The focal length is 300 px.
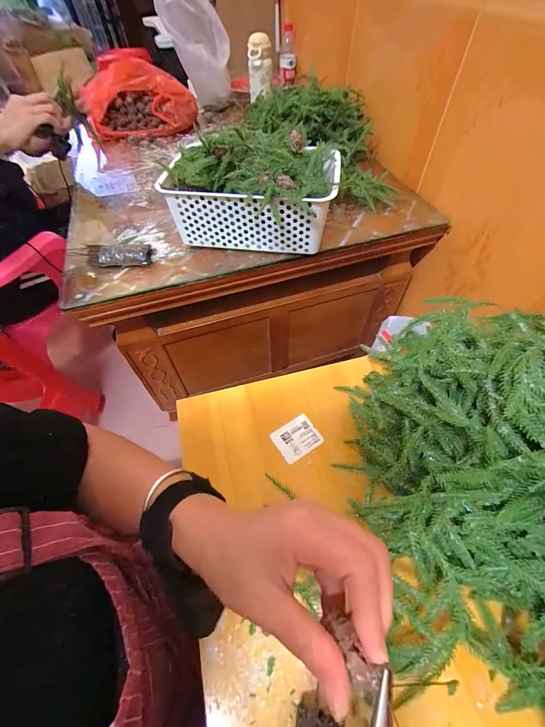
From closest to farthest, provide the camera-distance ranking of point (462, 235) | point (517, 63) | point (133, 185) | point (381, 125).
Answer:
point (517, 63), point (462, 235), point (133, 185), point (381, 125)

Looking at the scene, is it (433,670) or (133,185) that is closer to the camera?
(433,670)

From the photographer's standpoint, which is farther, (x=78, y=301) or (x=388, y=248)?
(x=388, y=248)

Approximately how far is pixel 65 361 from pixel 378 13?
1.564 metres

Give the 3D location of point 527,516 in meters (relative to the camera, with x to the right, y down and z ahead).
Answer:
(0.235, 0.141, 0.280)

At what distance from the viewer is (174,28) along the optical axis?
101.0 cm

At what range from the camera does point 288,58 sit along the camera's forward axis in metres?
1.278

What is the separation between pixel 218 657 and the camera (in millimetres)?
286

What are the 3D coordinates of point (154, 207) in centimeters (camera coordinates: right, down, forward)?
(-28.7, -37.9, 73.9)

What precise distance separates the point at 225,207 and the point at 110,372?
1114mm

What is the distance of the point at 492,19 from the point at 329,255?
16.54 inches

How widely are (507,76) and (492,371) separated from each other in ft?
1.786

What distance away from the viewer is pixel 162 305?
1.942 ft

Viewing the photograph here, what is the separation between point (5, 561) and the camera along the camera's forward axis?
0.168m

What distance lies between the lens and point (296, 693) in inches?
10.73

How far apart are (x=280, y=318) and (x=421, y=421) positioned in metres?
0.487

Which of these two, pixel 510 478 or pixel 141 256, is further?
pixel 141 256

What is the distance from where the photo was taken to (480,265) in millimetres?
617

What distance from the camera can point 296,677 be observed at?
0.278 m

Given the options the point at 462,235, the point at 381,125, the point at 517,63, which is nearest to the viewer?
the point at 517,63

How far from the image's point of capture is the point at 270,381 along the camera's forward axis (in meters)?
0.464

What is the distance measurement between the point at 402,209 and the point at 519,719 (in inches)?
30.89

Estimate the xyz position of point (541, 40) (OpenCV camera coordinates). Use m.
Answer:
(0.388, -0.467, 0.440)
